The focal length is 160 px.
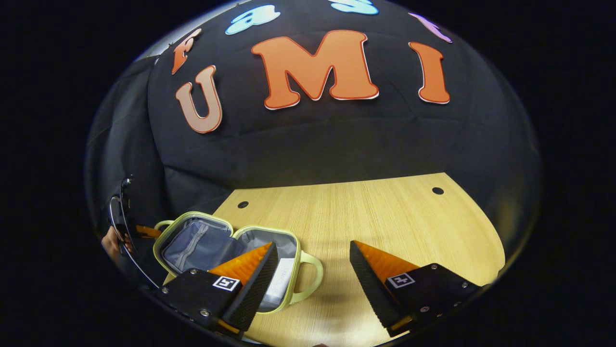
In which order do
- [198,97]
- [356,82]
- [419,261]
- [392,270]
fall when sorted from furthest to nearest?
1. [198,97]
2. [356,82]
3. [419,261]
4. [392,270]

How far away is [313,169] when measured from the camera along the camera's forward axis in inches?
23.74

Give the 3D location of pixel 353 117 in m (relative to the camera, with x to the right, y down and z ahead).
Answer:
(0.139, -0.221, 0.442)

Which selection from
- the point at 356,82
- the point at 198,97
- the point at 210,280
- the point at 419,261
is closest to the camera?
the point at 210,280

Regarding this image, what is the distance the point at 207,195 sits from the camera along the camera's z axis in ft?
2.161

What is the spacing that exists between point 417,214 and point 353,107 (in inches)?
17.69

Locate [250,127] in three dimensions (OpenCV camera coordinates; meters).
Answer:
(-0.213, -0.205, 0.495)

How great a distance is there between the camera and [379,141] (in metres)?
0.492

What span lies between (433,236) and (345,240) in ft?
0.927

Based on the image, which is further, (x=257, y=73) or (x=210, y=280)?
(x=257, y=73)

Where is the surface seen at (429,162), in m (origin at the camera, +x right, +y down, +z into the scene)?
(0.520, -0.079, 0.517)

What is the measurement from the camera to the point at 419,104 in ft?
1.206

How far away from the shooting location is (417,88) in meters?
0.330

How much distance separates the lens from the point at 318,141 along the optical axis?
1.694 feet

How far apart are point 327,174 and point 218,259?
512 millimetres

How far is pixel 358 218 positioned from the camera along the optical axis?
0.471 m

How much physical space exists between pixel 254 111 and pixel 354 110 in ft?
1.074

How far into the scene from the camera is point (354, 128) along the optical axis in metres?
0.470

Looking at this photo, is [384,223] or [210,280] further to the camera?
[384,223]

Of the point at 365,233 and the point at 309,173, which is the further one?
the point at 309,173

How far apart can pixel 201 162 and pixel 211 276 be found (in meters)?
0.710

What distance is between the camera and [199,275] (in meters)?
0.062

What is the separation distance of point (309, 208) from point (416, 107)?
56.6cm
